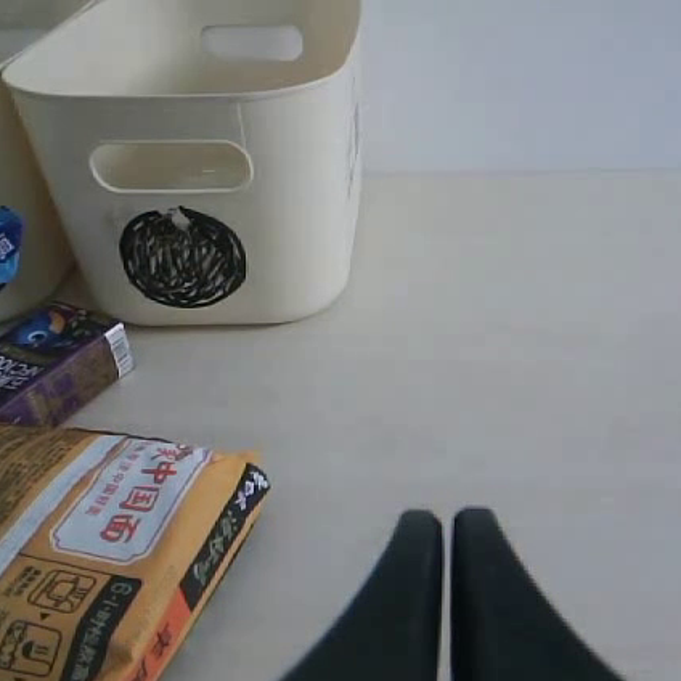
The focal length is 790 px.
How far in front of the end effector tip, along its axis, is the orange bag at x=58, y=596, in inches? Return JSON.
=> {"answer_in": 4.8}
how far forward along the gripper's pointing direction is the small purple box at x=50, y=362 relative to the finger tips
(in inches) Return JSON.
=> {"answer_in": 10.7}
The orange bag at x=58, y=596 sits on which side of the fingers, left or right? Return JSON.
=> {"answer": "left"}
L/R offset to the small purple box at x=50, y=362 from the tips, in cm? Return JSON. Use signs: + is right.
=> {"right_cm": -20.0}
